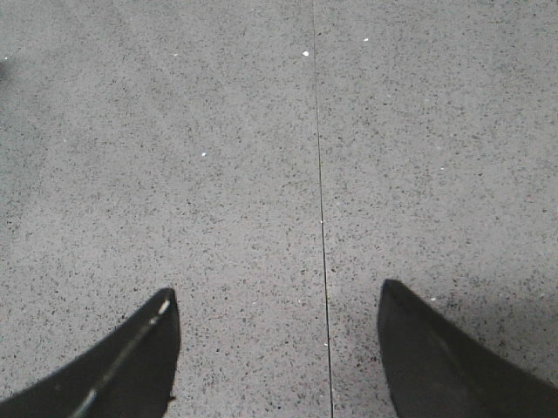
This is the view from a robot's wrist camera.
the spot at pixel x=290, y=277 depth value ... 0.328 m
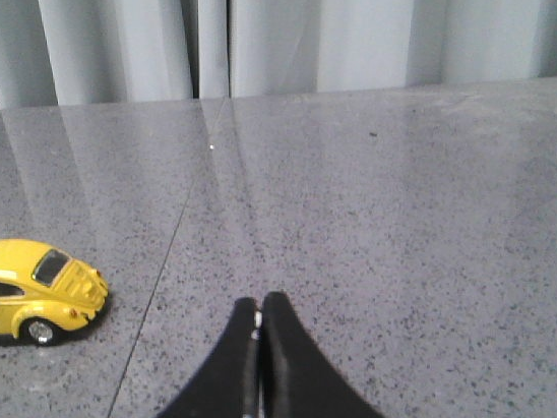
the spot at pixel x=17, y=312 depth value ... 0.240 m
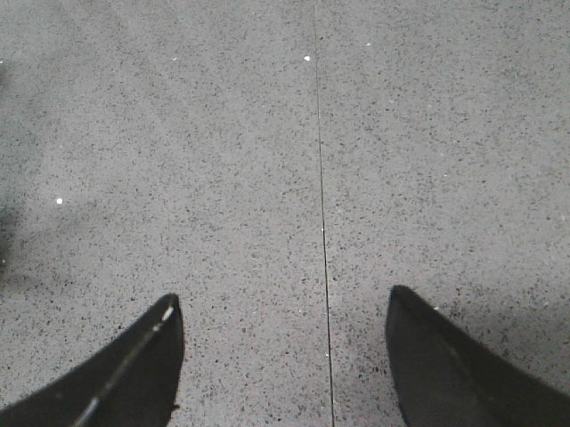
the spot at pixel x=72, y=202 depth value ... 0.424 m
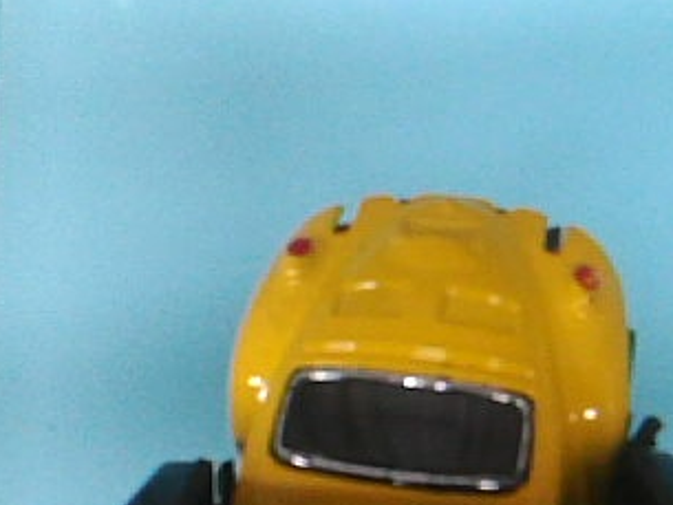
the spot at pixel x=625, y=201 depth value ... 0.260 m
